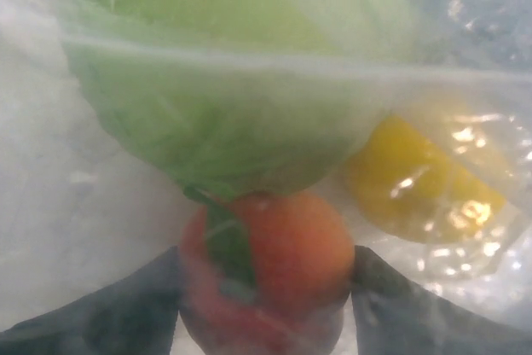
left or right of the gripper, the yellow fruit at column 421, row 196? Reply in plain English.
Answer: Relative to the gripper, the yellow fruit at column 421, row 196 is on the right.
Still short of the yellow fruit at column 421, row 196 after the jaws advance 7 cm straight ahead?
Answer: no
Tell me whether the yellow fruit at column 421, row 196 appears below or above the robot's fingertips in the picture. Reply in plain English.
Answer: The yellow fruit at column 421, row 196 appears above the robot's fingertips in the picture.
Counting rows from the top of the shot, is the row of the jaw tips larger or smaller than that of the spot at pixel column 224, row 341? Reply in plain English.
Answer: The row number is smaller for the jaw tips.
